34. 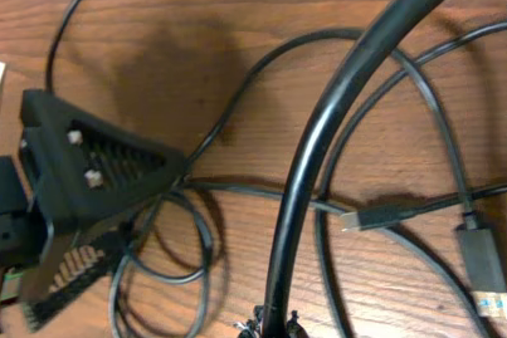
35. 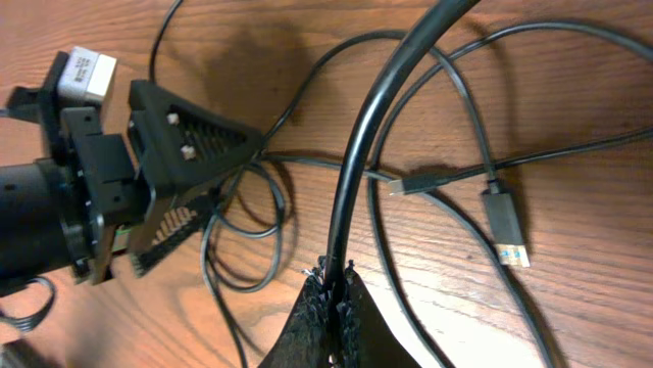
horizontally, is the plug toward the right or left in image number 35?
right
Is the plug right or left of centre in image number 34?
right
